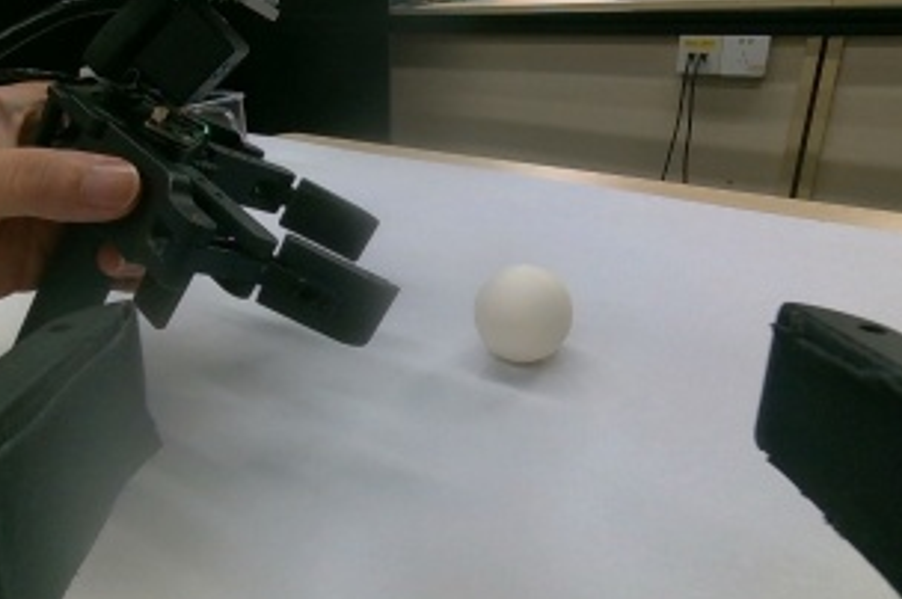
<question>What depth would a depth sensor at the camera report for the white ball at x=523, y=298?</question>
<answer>0.251 m.</answer>
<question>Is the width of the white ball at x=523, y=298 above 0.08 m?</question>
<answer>No.</answer>
